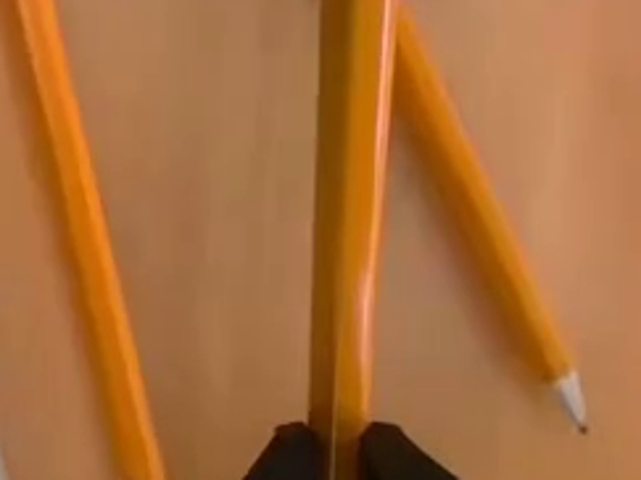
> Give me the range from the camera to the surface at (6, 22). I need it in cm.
13.9
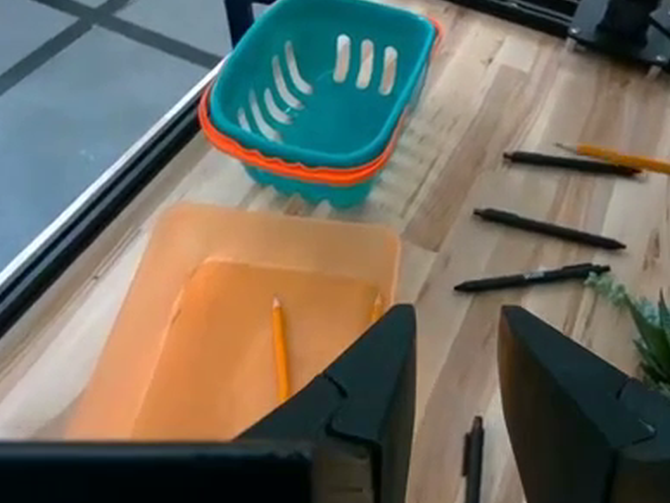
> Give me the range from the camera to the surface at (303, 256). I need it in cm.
48.1
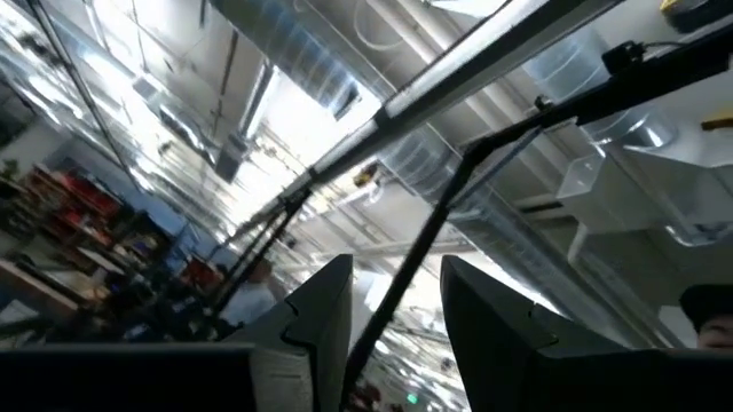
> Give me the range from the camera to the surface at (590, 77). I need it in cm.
140.6
